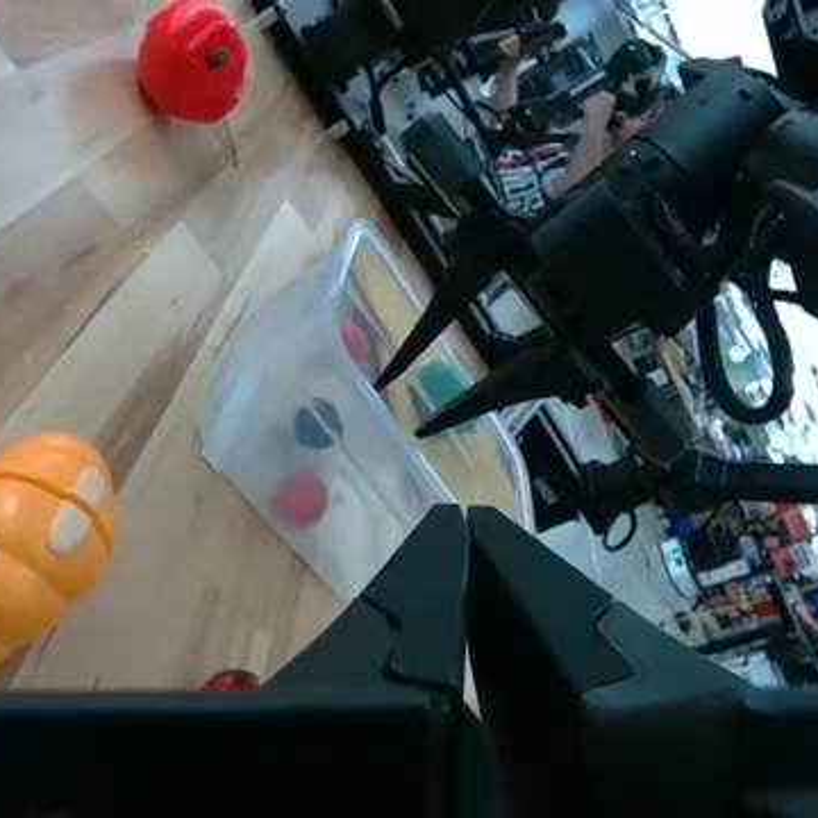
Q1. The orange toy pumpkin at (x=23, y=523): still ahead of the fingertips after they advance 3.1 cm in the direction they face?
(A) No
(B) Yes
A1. B

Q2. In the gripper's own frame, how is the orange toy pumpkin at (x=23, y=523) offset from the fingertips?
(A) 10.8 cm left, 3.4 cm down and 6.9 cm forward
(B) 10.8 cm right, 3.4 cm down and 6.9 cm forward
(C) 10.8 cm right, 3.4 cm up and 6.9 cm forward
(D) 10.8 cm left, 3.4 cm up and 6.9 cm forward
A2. A

